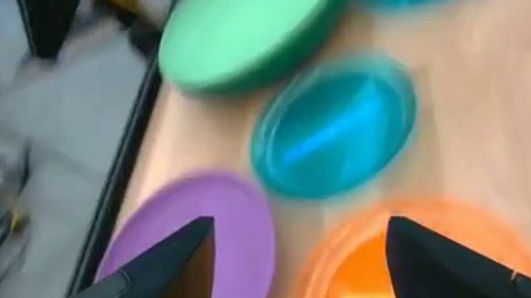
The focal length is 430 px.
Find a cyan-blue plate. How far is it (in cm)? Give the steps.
Pixel: (336, 124)
Opposite edges: (253, 168), (413, 88)
Size in the image = √((413 - 253)² + (168 - 88)²) = 179 px
Real size ≈ 15.8 cm
Depth = focal length · real size / size in the image = 430 · 15.8 / 179 = 38.0 cm
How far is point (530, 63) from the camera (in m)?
0.318
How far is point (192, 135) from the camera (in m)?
0.502
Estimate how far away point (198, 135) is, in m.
0.494
